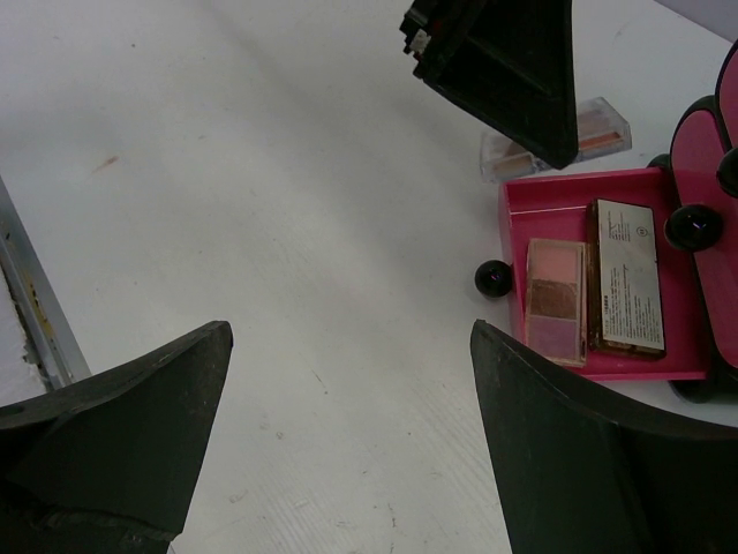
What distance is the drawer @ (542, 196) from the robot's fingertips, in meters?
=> 0.299 metres
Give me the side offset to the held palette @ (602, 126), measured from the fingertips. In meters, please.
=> Right 0.136 metres
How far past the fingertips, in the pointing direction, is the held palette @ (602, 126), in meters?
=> 0.146 metres
